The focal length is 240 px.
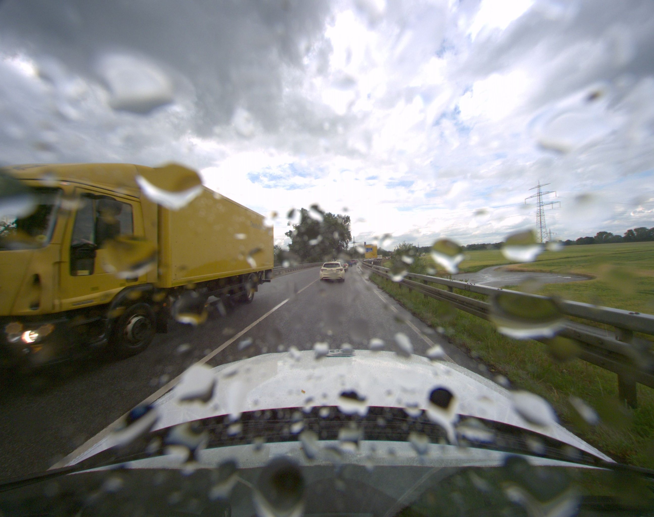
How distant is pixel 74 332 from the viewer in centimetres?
376

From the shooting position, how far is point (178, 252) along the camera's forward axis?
16.9 feet

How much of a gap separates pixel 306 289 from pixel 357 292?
3.01m

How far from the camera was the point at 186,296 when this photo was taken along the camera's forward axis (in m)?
5.28

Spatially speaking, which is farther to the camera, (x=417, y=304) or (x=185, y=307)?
(x=417, y=304)

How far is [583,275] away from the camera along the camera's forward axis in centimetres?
4680

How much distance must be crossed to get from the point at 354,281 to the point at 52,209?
1521cm

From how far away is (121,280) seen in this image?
388cm

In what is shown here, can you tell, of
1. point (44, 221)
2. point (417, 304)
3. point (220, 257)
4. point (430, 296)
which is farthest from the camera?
point (417, 304)

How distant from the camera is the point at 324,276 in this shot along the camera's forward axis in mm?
16682

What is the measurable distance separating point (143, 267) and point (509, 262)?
92989 millimetres

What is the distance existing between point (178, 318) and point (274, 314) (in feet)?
8.33

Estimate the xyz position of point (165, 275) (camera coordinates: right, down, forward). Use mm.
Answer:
(-3230, 348, 4765)

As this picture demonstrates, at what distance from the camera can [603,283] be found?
107 feet

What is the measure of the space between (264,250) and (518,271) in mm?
69327

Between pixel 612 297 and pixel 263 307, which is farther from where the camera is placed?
pixel 612 297

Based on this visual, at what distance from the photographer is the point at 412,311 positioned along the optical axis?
23.4 ft

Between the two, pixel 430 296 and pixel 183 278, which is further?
pixel 430 296

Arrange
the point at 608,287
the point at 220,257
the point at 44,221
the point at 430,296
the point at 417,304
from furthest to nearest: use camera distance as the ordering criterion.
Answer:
the point at 608,287, the point at 417,304, the point at 430,296, the point at 220,257, the point at 44,221

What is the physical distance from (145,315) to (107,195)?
7.02 feet

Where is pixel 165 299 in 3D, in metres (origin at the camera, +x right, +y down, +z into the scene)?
(-3.24, 0.82, 4.79)

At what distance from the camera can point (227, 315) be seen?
668 centimetres

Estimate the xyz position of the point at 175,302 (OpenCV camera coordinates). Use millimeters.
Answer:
(-3094, 897, 4860)
